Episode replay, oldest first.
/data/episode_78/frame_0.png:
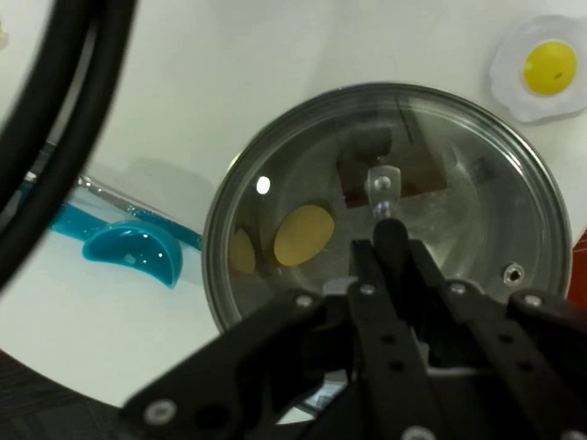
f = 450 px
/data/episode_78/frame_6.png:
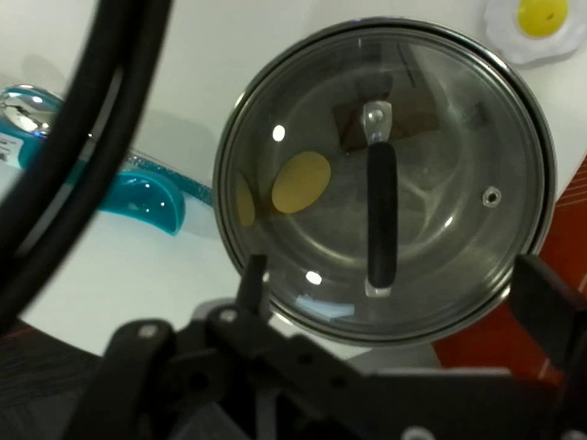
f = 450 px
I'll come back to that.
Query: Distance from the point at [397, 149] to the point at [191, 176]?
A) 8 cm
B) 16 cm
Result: B
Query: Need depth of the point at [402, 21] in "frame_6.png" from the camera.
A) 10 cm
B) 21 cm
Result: B
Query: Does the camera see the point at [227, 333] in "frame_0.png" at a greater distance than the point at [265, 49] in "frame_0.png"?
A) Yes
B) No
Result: B
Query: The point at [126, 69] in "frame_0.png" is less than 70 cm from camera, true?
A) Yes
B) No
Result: A
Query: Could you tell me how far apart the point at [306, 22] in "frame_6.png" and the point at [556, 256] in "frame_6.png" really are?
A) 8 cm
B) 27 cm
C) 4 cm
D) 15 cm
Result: B
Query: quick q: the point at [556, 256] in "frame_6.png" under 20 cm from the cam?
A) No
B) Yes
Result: A
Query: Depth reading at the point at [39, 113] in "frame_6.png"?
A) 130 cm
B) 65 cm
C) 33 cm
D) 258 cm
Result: C
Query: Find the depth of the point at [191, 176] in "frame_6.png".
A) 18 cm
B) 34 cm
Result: B
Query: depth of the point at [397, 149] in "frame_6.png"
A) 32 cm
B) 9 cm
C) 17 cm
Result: A
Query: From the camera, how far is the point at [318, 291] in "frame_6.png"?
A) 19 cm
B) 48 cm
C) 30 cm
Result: C
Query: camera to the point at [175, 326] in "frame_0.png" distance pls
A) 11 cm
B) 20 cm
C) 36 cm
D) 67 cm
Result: C
